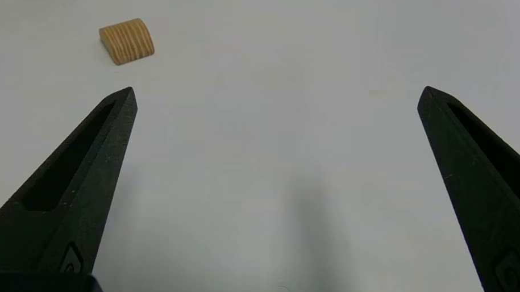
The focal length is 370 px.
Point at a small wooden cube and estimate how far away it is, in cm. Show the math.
Position in the image: (126, 40)
Edges: (106, 48), (148, 34)
Apparent size = sqrt((148 - 106)^2 + (48 - 34)^2) = 44 px
Actual size: about 3.2 cm
Distance from the camera = focal length * actual size / apparent size = 370 * 3.2 / 44 = 26.9 cm
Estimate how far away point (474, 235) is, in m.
0.085
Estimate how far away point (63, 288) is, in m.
0.054
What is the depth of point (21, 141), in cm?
21.7
